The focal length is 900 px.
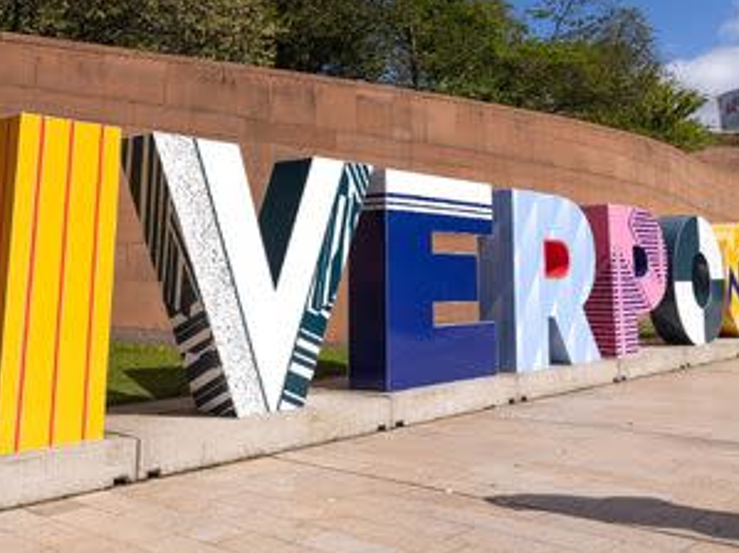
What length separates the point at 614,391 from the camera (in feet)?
31.3

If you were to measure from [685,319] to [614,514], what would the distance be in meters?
7.74

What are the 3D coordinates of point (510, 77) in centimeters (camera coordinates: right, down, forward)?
(451, -644, 2818)

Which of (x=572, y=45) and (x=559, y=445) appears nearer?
(x=559, y=445)

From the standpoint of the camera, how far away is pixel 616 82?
30.2 m

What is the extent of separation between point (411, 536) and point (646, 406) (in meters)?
4.71

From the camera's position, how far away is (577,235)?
959cm

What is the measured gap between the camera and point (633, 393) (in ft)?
30.6

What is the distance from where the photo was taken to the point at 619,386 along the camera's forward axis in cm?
993

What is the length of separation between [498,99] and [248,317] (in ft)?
73.8

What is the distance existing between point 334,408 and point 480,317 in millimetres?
2462

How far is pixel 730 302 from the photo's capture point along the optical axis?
13220 millimetres

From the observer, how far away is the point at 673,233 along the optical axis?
465 inches

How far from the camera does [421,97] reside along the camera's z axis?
46.8ft

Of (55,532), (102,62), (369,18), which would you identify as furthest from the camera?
(369,18)

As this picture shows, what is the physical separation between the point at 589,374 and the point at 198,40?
376 inches

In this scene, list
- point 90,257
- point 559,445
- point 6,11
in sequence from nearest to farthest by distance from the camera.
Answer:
point 90,257 → point 559,445 → point 6,11

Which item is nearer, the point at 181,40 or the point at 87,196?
the point at 87,196

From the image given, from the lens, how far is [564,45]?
2954 centimetres

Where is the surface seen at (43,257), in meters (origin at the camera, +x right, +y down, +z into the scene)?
(-1.79, -0.13, 4.98)

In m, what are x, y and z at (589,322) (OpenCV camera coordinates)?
(2.50, 0.46, 10.44)

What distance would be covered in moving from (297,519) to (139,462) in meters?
1.22

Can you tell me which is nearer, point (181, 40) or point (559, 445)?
point (559, 445)
